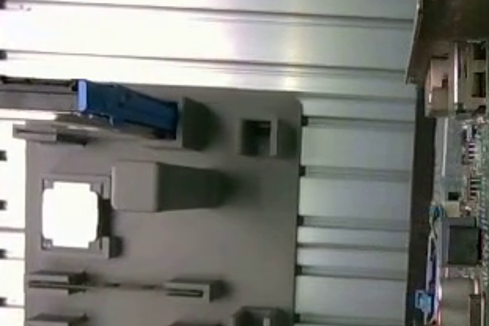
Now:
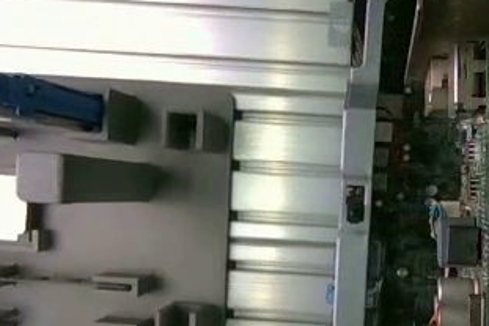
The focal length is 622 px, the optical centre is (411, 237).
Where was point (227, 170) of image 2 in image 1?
[295, 176]
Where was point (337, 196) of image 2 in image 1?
[407, 200]
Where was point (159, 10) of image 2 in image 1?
[227, 17]
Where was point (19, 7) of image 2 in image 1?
[87, 15]
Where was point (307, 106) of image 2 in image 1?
[376, 111]
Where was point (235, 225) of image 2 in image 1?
[302, 231]
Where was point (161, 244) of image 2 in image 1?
[229, 250]
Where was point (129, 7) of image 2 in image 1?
[197, 14]
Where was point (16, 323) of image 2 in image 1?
out of view
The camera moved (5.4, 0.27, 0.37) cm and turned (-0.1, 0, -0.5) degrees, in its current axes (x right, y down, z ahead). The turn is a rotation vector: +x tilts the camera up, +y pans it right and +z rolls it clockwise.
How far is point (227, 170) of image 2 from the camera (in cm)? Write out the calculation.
Same point in image 1: (295, 176)
Lens distortion: small
Without the rotation = (295, 176) rotated by (0.1, 0, 0.5) degrees = (296, 174)
Disparity in x = 296 - 227 = 69 px
Pixels from centre = 296 - 411 = -115 px
Depth = (focal length * move right - pixels from centre * move ahead) / disparity = (622 * 5.4 - (-115) * 0.37) / 69 = (3358.8 - (-42.55)) / 69 = 3401.35 / 69 = 49.3 cm
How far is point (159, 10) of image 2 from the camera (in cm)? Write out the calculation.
Same point in image 1: (227, 17)
Lens distortion: small
Without the rotation = (227, 17) rotated by (0.1, 0, 0.5) degrees = (229, 14)
Disparity in x = 229 - 159 = 70 px
Pixels from centre = 229 - 411 = -182 px
Depth = (focal length * move right - pixels from centre * move ahead) / disparity = (622 * 5.4 - (-182) * 0.37) / 70 = (3358.8 - (-67.34)) / 70 = 3426.14 / 70 = 48.9 cm
